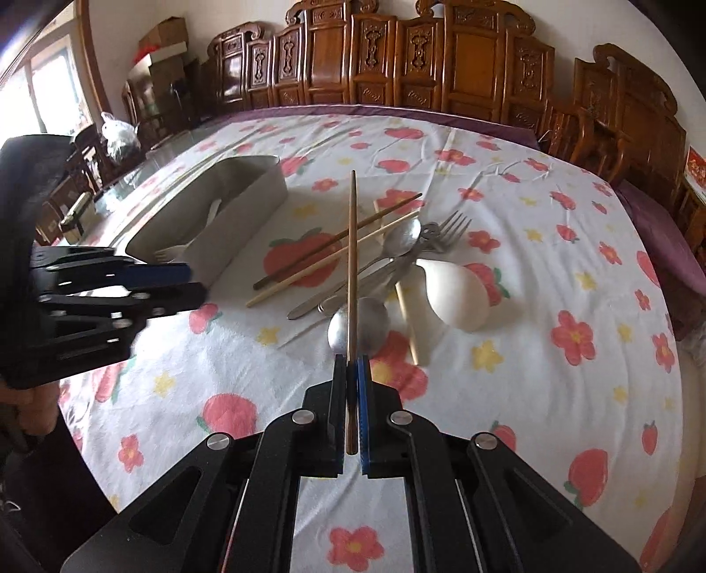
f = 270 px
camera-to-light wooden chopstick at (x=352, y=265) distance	16.4 centimeters.
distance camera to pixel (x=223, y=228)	24.4 centimeters.
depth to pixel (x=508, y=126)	81.4 centimeters.
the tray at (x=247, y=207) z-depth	26.9 centimeters.
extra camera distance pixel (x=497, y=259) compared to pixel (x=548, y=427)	9.9 centimeters.
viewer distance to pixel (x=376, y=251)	25.9 centimeters.
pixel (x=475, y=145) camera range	42.4 centimeters.
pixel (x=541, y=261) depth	23.6 centimeters.
